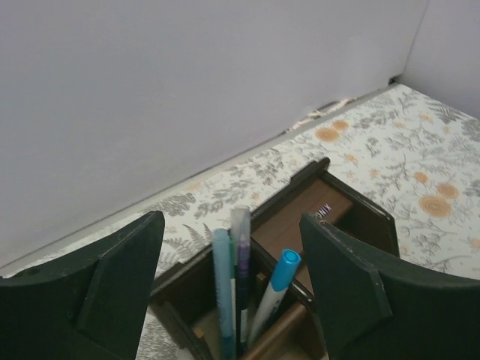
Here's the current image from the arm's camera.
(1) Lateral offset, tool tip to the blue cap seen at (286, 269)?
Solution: Best guess: 3.5 centimetres to the right.
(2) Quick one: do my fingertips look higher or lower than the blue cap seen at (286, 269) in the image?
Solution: In the image, the fingertips appear higher than the blue cap seen at (286, 269).
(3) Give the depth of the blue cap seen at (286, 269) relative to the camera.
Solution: Approximately 18.8 centimetres.
